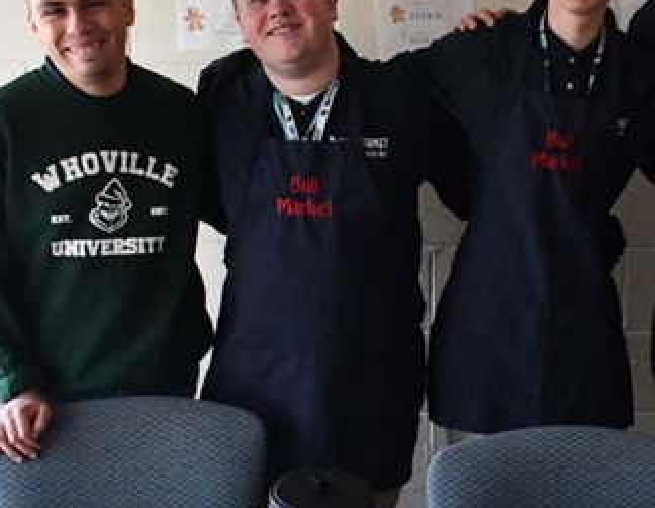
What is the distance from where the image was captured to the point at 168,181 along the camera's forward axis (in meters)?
2.18

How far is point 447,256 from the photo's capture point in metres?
2.62

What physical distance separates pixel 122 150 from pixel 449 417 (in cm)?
80

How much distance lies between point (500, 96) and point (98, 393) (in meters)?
0.93

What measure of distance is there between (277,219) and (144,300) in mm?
297

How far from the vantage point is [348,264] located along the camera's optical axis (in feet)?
6.87

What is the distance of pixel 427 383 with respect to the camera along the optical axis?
231 cm

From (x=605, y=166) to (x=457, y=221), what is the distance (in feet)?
1.60

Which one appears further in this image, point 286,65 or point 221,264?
point 221,264

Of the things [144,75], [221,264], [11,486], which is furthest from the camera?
[221,264]

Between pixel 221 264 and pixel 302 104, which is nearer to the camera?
pixel 302 104

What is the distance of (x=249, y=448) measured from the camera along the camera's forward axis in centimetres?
190

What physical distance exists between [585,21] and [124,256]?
945 millimetres

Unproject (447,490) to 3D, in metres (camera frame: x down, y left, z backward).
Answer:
(0.36, -0.18, -1.77)

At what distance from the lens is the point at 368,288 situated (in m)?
2.12

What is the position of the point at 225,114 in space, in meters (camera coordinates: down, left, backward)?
(-0.26, 0.19, -2.22)

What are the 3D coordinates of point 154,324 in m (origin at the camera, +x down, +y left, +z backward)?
(0.13, 0.32, -2.20)

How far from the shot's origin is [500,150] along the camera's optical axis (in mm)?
2170

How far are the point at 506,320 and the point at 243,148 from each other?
0.59m

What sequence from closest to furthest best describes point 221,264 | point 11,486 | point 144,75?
point 11,486 → point 144,75 → point 221,264

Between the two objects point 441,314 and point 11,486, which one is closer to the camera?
point 11,486

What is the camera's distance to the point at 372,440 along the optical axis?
2.15 m

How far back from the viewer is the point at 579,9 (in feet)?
6.85
